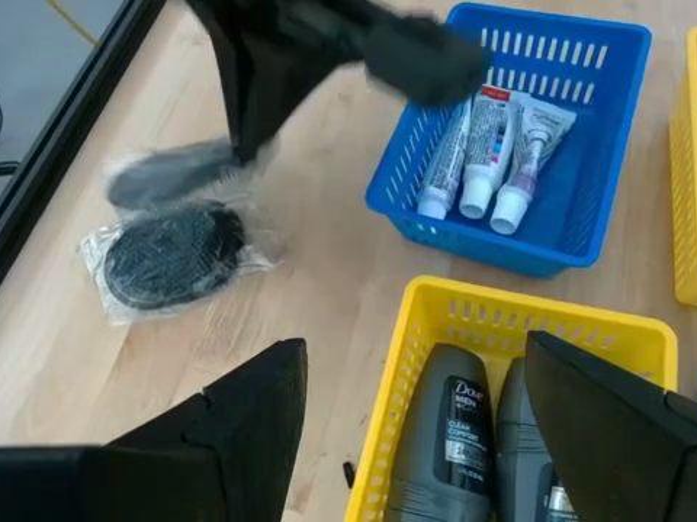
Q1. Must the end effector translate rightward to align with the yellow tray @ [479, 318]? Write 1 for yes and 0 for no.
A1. 1

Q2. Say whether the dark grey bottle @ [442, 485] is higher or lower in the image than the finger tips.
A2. The dark grey bottle @ [442, 485] is lower in the image.

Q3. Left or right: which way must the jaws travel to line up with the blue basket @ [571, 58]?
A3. That's right.

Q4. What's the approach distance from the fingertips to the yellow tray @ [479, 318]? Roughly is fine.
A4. Around 11 cm forward.

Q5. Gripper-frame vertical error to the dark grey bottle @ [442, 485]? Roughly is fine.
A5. Go 9 cm down.

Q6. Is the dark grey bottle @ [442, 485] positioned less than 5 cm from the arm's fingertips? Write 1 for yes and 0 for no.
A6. 0

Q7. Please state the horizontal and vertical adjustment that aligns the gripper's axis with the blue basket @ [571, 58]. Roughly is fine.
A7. You'd move 11 cm right and 8 cm up.

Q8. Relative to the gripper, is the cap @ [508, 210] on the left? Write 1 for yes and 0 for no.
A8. 0

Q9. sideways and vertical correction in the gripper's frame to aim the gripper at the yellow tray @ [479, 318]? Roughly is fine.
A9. Move 4 cm right and 4 cm down.

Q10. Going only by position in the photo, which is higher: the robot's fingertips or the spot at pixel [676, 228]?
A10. In the photo, the spot at pixel [676, 228] appears higher than the robot's fingertips.

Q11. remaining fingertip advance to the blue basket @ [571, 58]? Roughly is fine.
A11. It's 21 cm.

